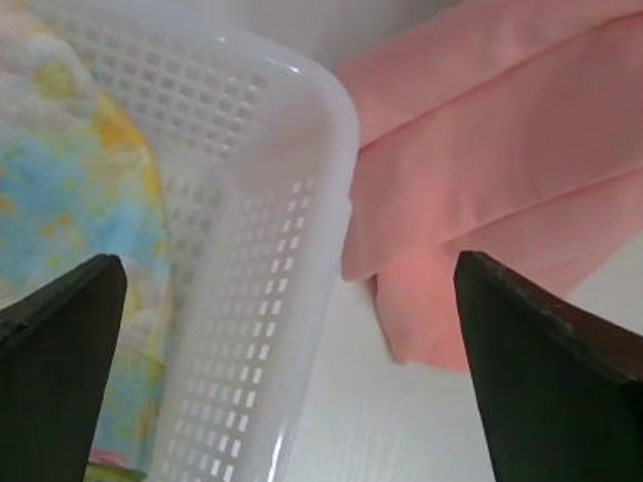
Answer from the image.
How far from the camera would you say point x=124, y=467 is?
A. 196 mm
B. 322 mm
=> B
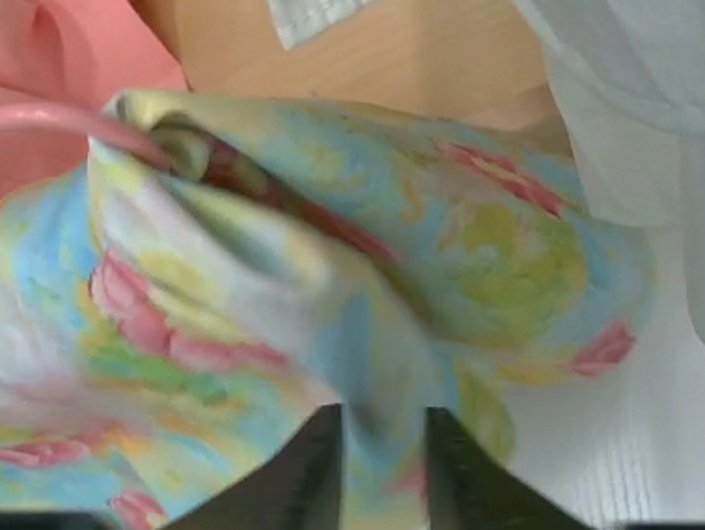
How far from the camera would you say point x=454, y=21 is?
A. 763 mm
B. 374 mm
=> B
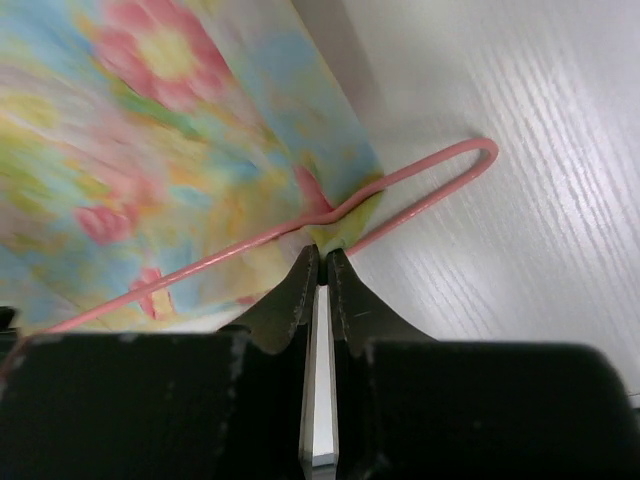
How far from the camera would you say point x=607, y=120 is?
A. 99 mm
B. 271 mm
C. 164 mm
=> C
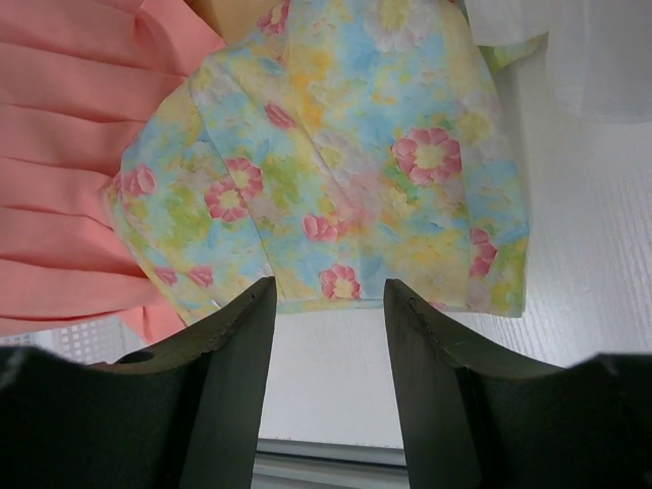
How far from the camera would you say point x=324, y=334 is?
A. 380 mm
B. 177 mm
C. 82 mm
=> A
